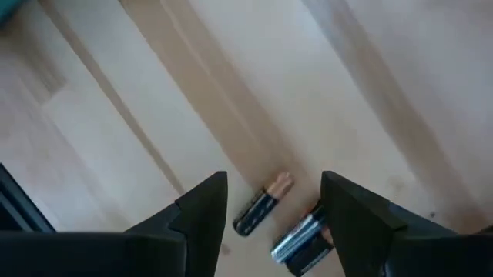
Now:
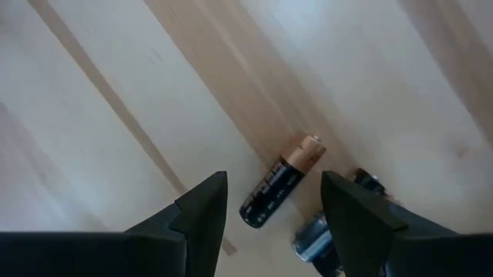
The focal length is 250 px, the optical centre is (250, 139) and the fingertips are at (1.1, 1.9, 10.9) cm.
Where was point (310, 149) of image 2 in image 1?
[283, 182]
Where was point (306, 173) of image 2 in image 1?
[280, 199]
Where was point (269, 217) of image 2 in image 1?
[253, 230]
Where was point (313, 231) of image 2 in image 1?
[284, 241]
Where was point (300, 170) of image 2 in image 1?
[275, 197]
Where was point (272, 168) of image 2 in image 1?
[256, 194]
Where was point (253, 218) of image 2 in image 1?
[242, 229]
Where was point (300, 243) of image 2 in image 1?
[275, 249]
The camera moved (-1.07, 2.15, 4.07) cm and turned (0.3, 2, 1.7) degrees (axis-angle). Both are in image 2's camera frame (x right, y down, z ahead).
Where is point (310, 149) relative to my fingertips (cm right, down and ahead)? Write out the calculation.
In image 1: (283, 182)
Lens distortion: small
With the camera's turn undone = (283, 182) rotated by (-0.3, -2, -1.7) degrees = (275, 182)
Parallax in x = 275 - 310 = -35 px
Pixels from centre = 275 - 250 = 25 px
Depth = (focal length * move right - pixels from centre * move ahead) / parallax = (250 * (-1.07) - 25 * 4.07) / (-35) = (-267.5 - 101.75) / (-35) = -369.25 / (-35) = 10.6 cm
Right of the camera = (x - centre x) * depth / focal length = (310 - 250) * 10.6 / 250 = 2.5 cm
Down from the camera = (y - centre y) * depth / focal length = (149 - 139) * 10.6 / 250 = 0.4 cm
From the fingertips = (right, down, depth) - fingertips = (2.5, 0.4, 10.6) - (1.1, 1.9, 10.9) = (1.4, -1.5, -0.3) cm
Between the fingers? maybe
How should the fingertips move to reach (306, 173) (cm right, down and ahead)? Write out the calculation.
In image 1: (280, 199)
Lens distortion: small
With the camera's turn undone = (280, 199) rotated by (-0.3, -2, -1.7) degrees = (273, 199)
Parallax in x = 273 - 306 = -33 px
Pixels from centre = 273 - 250 = 23 px
Depth = (focal length * move right - pixels from centre * move ahead) / parallax = (250 * (-1.07) - 23 * 4.07) / (-33) = (-267.5 - 93.61) / (-33) = -361.11 / (-33) = 10.9 cm
Right of the camera = (x - centre x) * depth / focal length = (306 - 250) * 10.9 / 250 = 2.4 cm
Down from the camera = (y - centre y) * depth / focal length = (173 - 139) * 10.9 / 250 = 1.5 cm
From the fingertips = (right, down, depth) - fingertips = (2.4, 1.5, 10.9) - (1.1, 1.9, 10.9) = (1.3, -0.4, 0.0) cm
Between the fingers? yes
